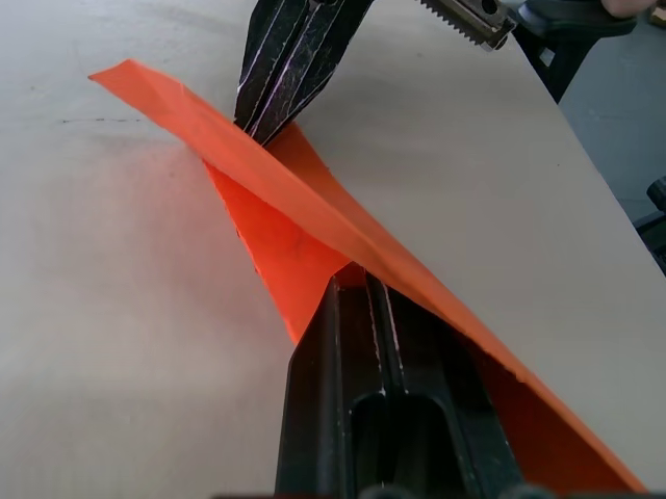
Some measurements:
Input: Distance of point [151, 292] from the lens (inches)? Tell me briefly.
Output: In camera coordinates, point [151, 292] has a depth of 4.2 in.
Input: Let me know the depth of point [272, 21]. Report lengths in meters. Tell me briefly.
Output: The estimated depth of point [272, 21] from the camera is 0.124 m.
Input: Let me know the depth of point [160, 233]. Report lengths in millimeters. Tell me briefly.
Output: Point [160, 233] lies at roughly 119 mm from the camera.
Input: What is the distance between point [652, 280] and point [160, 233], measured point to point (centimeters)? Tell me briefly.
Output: As the crow flies, point [652, 280] to point [160, 233] is 15.8 cm.
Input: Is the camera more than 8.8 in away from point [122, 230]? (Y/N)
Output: N
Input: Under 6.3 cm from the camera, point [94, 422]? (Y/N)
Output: N
